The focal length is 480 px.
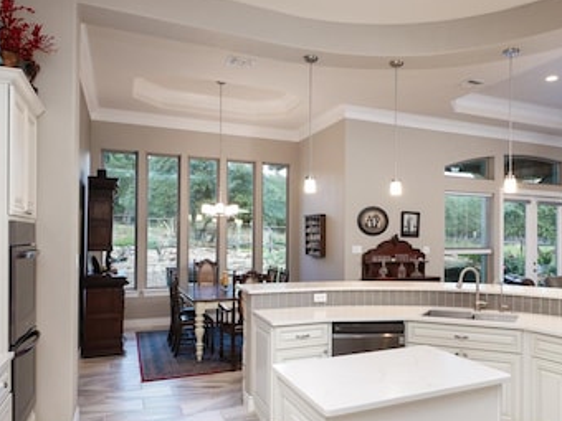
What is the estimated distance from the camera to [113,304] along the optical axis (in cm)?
631

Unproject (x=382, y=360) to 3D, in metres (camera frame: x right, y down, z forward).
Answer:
(0.52, 0.76, 2.36)

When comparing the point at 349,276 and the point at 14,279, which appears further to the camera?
the point at 349,276

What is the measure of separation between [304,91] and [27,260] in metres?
4.12

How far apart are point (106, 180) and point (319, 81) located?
9.82ft

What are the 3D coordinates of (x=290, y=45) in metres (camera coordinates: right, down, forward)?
(0.11, -1.39, 4.20)

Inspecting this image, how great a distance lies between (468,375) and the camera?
79.5 inches

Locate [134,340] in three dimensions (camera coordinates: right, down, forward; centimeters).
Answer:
(-199, 184, 703)

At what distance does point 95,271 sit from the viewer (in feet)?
21.4

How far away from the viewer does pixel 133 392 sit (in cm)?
473

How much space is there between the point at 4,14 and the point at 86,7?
0.60 m

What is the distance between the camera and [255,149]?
8.36 m

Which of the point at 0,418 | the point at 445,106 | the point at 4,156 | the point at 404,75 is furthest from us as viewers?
the point at 445,106

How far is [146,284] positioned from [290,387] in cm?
614

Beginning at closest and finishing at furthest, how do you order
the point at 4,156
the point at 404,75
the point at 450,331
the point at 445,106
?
the point at 4,156
the point at 450,331
the point at 404,75
the point at 445,106

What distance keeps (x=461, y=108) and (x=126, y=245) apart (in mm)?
5412

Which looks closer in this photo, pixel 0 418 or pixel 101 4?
pixel 0 418

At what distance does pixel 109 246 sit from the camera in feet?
21.8

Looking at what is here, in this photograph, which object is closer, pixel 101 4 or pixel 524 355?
pixel 524 355

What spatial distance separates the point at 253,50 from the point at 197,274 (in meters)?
3.84

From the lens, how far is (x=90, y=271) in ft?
22.6

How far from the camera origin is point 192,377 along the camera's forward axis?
5.14 meters

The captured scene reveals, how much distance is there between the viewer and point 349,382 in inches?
79.8
